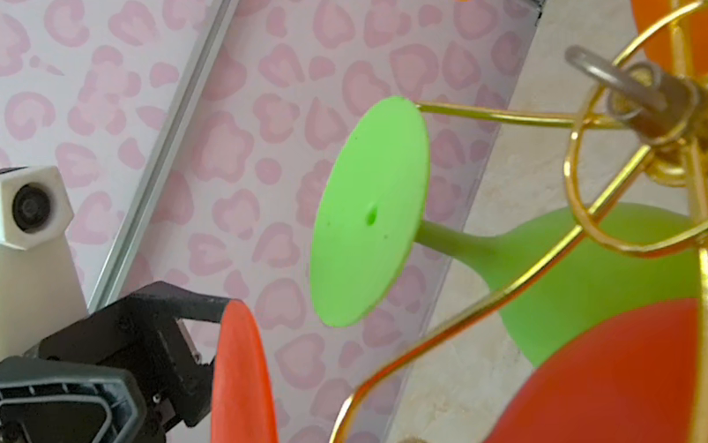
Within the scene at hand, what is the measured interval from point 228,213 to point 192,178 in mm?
64

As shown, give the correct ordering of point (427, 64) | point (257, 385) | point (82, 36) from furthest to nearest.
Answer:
point (427, 64), point (82, 36), point (257, 385)

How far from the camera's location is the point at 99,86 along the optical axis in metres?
0.689

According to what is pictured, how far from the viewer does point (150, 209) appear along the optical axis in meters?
0.703

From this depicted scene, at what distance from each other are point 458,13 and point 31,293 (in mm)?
731

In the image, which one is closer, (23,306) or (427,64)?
(23,306)

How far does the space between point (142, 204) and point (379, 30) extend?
0.390m

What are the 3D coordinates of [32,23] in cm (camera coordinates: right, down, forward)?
(-39.1, -22.4, 65.3)

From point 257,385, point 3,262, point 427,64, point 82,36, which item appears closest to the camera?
point 257,385

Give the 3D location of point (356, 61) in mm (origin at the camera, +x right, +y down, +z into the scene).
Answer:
(-1, -207, 807)

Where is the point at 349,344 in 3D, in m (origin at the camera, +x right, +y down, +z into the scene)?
(-0.013, 0.157, 0.848)

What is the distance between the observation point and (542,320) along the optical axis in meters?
0.225

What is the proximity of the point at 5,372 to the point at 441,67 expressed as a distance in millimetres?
734

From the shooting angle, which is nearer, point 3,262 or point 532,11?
point 3,262

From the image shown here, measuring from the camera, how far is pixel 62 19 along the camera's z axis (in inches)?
26.17

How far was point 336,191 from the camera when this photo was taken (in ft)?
0.738

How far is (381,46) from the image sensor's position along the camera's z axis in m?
0.818

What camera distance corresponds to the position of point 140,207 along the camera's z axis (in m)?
0.703

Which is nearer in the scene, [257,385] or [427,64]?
[257,385]

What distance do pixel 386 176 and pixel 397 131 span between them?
0.56 inches

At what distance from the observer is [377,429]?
34.04 inches

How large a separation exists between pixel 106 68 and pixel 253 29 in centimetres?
19.5

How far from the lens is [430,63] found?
2.778ft
